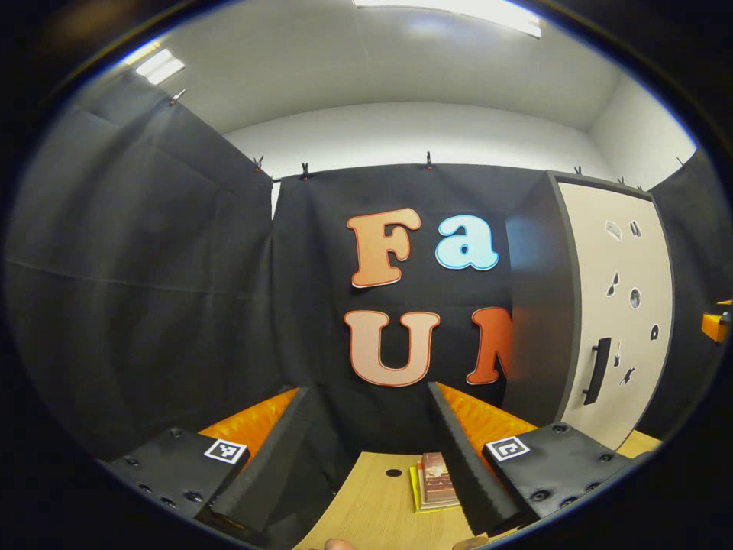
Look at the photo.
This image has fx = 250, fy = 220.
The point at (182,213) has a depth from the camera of 19.9 in.
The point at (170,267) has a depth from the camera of 18.6 in.
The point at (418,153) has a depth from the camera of 38.5 in.
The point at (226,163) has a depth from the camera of 25.9 in.
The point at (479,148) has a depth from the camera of 38.0 in.
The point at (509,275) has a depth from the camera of 28.9 in.
